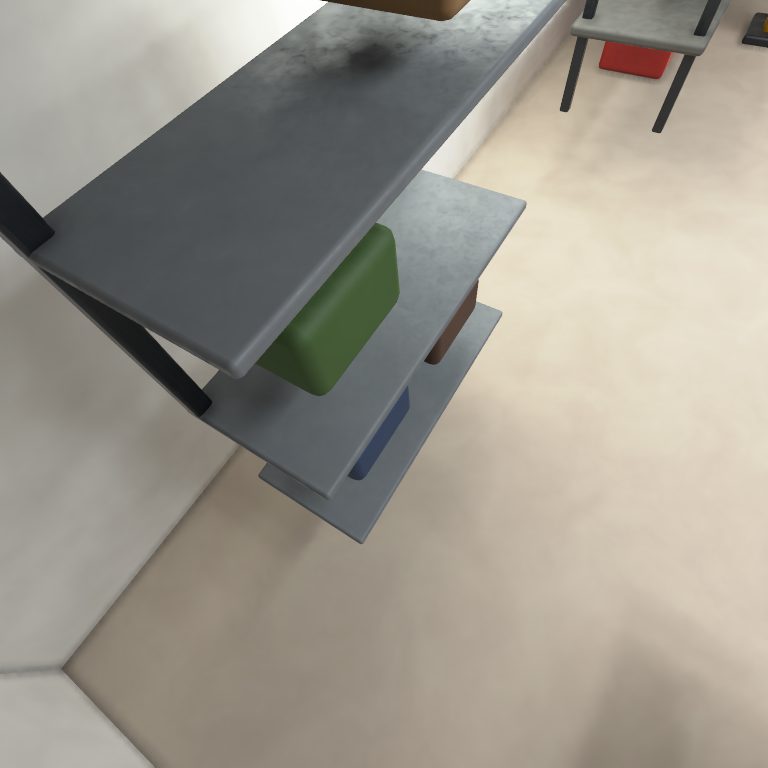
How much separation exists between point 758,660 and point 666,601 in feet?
0.984

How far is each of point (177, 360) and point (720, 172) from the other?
10.424 ft

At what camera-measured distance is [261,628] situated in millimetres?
1672

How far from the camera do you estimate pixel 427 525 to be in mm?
1802

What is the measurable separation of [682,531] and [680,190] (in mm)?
2023

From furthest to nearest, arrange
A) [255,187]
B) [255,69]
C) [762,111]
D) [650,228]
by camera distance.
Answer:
[762,111]
[650,228]
[255,69]
[255,187]

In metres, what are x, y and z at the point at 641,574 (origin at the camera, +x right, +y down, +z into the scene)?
(0.954, 0.706, 1.645)

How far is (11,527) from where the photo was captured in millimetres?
1245

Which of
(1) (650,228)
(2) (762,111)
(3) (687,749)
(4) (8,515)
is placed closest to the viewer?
(4) (8,515)

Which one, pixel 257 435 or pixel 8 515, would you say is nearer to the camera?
pixel 257 435

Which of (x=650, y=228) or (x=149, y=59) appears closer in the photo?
(x=149, y=59)

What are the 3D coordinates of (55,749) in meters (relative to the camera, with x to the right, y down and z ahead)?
(-0.954, 1.062, 1.290)

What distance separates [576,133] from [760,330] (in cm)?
173.4

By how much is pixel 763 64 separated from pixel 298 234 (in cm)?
435.9

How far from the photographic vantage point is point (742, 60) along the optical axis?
10.518 ft

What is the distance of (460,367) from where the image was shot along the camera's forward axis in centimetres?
159.8

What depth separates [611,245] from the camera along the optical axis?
2.451 metres

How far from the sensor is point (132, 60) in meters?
1.006

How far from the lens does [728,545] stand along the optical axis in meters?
1.666

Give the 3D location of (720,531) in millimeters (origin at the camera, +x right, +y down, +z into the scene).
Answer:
(1282, 562, 1692)

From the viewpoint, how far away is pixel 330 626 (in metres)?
1.654

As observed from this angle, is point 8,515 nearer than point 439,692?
Yes

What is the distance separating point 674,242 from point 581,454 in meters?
1.408
